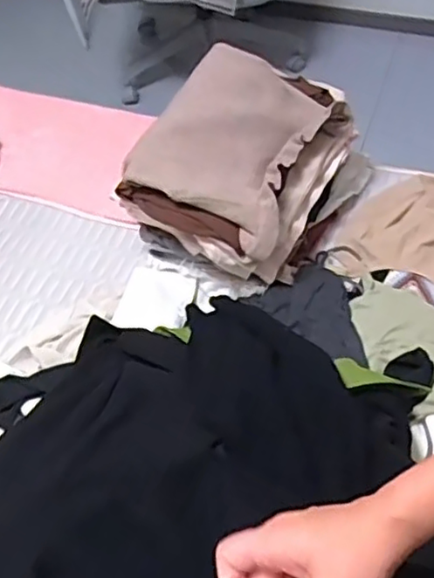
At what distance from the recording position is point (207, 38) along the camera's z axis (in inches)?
77.58

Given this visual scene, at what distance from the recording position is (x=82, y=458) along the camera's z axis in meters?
0.766

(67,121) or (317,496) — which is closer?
(317,496)

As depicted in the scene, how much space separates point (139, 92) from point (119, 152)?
826mm

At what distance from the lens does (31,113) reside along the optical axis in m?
1.339

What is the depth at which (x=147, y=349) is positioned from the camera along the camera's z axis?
90.4 centimetres

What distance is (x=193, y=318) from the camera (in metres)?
0.915

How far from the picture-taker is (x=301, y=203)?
3.440ft

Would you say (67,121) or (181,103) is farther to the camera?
(67,121)

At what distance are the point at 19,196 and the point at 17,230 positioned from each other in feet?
0.223

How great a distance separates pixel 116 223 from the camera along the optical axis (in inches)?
46.91

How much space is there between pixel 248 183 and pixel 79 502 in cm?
50.2

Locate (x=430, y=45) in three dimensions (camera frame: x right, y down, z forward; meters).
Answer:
(0.714, -0.816, 2.118)

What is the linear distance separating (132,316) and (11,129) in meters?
0.529

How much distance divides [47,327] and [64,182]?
309 mm

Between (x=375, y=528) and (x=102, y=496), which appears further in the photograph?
(x=102, y=496)

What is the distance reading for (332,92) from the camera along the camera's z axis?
106.3cm

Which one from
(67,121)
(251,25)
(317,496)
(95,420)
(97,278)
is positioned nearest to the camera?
(317,496)

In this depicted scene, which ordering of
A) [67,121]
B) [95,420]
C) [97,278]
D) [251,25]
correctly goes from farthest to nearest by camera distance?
[251,25], [67,121], [97,278], [95,420]

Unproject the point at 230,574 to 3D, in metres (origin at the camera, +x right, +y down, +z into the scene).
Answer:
(0.009, 0.184, 0.439)

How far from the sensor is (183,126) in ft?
3.215

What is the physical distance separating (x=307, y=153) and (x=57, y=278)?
0.485 metres

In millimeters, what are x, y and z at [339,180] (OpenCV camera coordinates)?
(219, -195, 1159)
